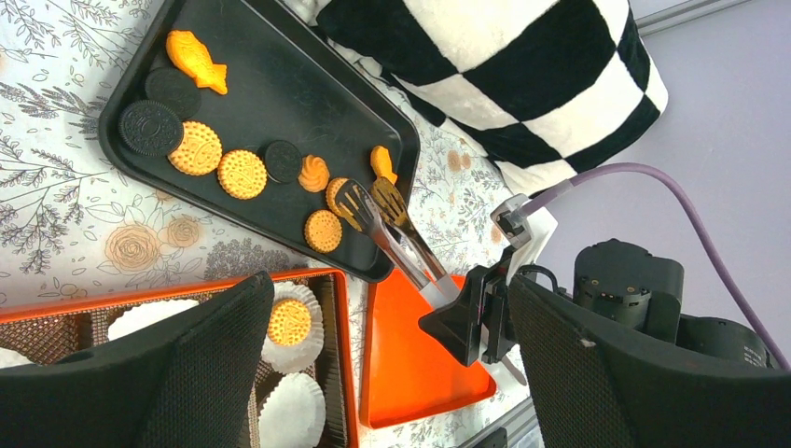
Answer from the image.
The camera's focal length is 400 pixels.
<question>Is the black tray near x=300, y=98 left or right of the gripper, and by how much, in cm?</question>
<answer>Probably 10.9 centimetres to the left.</answer>
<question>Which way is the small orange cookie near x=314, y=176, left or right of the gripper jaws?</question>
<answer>Left for the small orange cookie near x=314, y=176.</answer>
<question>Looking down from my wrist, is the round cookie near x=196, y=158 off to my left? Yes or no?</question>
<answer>yes</answer>
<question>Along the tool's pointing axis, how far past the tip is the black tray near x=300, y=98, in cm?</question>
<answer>32.8 centimetres forward.</answer>
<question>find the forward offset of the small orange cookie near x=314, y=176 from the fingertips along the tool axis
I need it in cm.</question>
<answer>Still 25.6 centimetres.</answer>
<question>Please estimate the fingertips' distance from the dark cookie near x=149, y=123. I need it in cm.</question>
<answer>The dark cookie near x=149, y=123 is 28.4 centimetres away.</answer>
